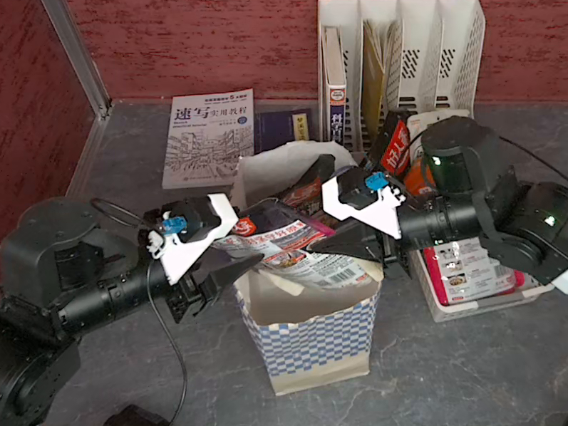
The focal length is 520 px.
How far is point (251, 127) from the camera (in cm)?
116.8
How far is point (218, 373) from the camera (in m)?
0.84
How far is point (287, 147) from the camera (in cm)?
80.2
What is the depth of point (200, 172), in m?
1.09
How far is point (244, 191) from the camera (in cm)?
81.1
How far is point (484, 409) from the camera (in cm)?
81.4
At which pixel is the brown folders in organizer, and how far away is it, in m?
(380, 60), 0.986 m
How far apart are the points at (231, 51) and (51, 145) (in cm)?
42.3
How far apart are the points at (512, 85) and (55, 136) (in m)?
1.03
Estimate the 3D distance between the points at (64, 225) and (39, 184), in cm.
71.8
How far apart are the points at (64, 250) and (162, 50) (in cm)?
84.8
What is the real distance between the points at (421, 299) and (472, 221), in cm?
45.6
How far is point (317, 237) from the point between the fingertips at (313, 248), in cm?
2.3
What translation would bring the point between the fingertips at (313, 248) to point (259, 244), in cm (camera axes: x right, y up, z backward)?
-5.9, 0.9, 2.3
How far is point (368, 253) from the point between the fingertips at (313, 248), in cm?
6.8
